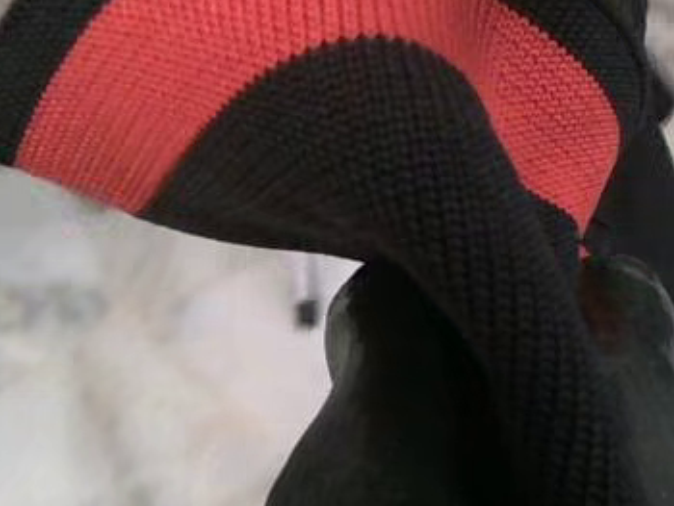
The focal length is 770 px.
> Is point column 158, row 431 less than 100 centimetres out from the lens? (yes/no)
yes
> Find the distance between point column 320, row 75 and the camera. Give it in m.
approx. 0.066 metres
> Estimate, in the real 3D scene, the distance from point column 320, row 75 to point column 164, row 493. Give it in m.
approx. 0.791 metres
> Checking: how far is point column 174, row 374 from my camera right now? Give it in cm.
approx. 87.1 centimetres
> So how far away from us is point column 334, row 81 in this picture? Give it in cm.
approx. 6.5 centimetres
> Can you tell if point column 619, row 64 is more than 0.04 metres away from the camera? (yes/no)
yes
